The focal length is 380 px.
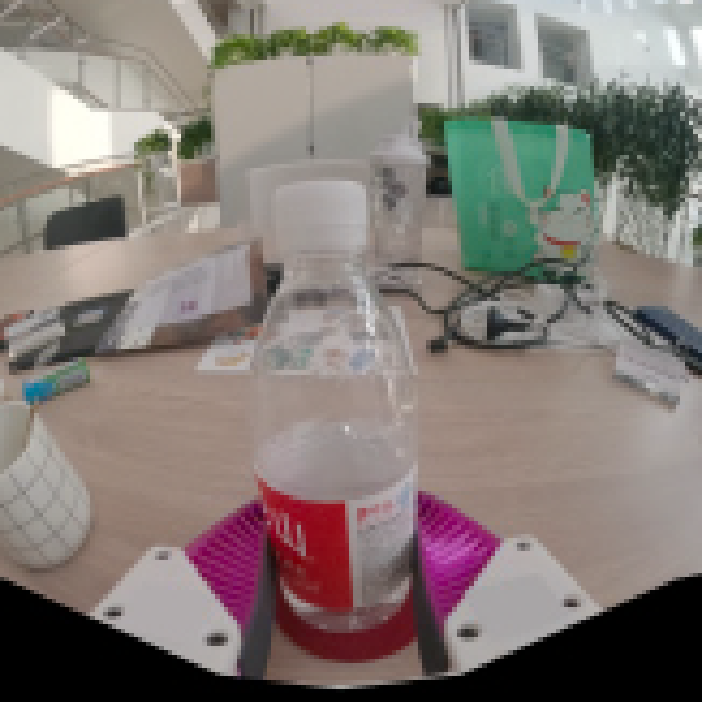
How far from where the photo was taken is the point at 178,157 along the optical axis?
273.7cm

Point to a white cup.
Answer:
(15, 471)

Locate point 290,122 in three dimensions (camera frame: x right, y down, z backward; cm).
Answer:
(-44.5, -171.5, -242.9)

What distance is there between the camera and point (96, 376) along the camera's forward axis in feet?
1.07

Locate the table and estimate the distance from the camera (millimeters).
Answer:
(161, 419), 278 millimeters

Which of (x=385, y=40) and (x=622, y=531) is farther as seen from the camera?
(x=385, y=40)

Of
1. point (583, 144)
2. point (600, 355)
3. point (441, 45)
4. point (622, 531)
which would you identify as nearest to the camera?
point (622, 531)

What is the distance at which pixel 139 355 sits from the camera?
0.36 m

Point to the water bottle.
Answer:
(333,406)

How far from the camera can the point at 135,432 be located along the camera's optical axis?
262 mm

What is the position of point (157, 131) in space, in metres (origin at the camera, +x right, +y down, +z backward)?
(-1.685, -1.921, -2.544)

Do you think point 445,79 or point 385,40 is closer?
point 385,40

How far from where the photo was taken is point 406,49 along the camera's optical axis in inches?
87.17

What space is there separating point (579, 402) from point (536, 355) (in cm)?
8.2

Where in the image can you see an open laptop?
[183,295]

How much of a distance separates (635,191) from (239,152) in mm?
3226

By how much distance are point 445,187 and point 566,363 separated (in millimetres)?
2899

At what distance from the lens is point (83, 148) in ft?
10.70

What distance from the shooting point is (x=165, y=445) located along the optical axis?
0.831 ft

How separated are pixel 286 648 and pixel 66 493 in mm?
150

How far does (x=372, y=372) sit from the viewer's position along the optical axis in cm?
9.5
